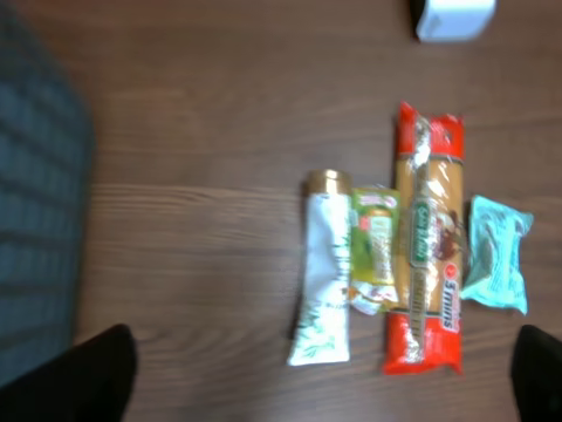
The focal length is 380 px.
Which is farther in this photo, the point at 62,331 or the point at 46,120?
the point at 62,331

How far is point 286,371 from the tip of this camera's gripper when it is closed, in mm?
362

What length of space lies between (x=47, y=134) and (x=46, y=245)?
9.3 centimetres

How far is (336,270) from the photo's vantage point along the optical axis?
1.299 feet

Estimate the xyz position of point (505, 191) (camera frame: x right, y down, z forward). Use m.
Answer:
(0.291, -0.025, 0.466)

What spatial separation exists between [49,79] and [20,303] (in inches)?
7.13

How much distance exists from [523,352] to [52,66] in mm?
388

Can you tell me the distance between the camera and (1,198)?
0.27 m

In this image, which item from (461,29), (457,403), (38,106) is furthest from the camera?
(461,29)

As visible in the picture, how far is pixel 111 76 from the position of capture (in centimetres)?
48.0

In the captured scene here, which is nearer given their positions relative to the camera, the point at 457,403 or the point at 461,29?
the point at 457,403

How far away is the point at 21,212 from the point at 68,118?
0.11 m

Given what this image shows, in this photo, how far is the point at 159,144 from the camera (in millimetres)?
467

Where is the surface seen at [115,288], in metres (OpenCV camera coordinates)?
(-0.182, 0.086, 0.438)

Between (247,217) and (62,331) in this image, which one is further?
(247,217)

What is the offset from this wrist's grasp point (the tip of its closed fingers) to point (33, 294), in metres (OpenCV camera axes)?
(-0.206, 0.033, 0.228)

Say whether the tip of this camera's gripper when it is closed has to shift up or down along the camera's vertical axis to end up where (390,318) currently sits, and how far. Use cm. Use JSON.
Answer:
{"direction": "down", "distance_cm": 8.8}

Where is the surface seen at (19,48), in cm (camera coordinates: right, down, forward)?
(-18.5, -11.5, 28.7)

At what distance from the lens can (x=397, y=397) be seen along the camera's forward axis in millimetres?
423

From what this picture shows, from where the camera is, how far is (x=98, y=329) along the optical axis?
431 mm

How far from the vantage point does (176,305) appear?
436 millimetres

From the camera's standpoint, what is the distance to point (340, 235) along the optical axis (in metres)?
0.40

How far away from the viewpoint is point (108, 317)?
43.3cm

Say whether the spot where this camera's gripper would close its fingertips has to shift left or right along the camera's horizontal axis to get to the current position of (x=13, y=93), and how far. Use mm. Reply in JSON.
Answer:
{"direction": "left", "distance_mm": 193}

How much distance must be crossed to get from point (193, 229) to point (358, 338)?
9.01 inches

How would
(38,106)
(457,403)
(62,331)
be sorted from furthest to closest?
1. (457,403)
2. (62,331)
3. (38,106)

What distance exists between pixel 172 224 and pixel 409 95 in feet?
1.11
